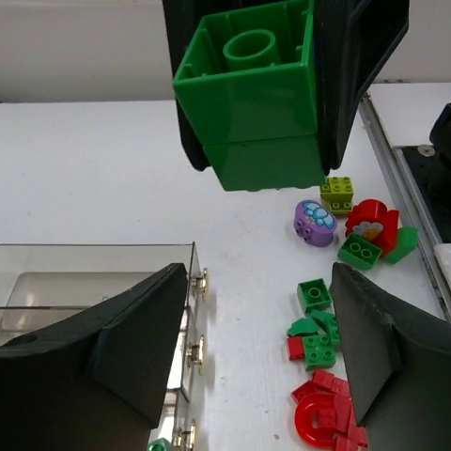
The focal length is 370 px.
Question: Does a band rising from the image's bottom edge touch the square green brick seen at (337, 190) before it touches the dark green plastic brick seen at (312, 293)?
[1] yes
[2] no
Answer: 2

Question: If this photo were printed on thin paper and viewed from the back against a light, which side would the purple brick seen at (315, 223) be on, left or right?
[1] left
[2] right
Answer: 1

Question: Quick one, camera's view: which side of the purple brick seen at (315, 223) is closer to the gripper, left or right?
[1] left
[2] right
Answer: 1

